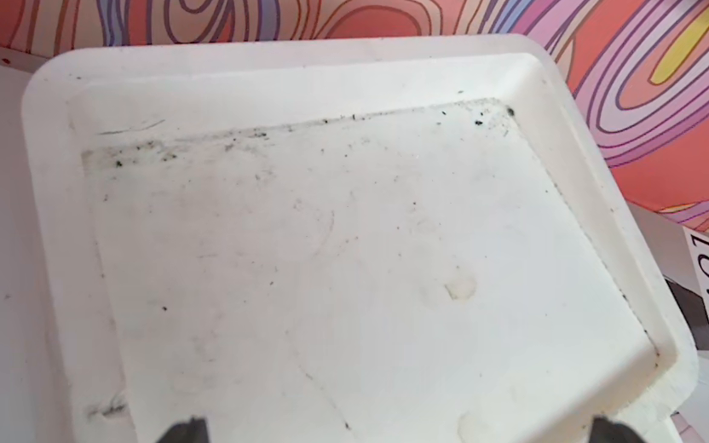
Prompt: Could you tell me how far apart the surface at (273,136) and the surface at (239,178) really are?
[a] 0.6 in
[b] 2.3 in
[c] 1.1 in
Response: c

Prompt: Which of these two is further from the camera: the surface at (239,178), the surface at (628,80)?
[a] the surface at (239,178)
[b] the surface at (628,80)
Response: b

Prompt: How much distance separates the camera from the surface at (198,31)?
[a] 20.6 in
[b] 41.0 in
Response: a

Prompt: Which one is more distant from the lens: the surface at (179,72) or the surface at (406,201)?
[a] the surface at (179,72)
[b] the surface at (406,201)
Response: b

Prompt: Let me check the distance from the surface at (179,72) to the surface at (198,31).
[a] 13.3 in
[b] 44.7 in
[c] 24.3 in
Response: a

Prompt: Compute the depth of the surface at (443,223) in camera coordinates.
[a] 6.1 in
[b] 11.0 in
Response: b

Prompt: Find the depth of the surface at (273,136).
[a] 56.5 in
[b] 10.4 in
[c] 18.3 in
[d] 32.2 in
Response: b

